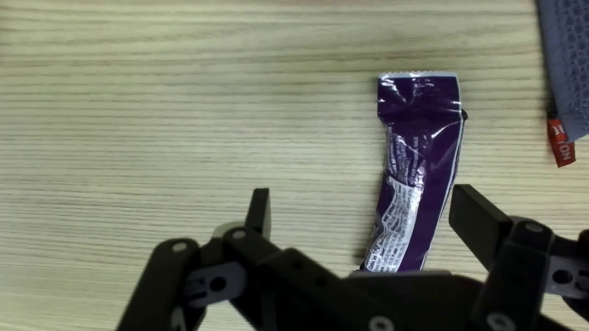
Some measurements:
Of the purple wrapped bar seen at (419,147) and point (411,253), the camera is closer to the purple wrapped bar seen at (419,147).
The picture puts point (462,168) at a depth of 20.0 cm.
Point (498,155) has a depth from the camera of 19.5 cm.
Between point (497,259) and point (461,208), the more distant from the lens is point (461,208).
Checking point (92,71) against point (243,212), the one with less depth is point (92,71).
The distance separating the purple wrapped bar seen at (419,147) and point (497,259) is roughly 8.7 cm.
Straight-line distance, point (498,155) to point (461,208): 6.9 cm.
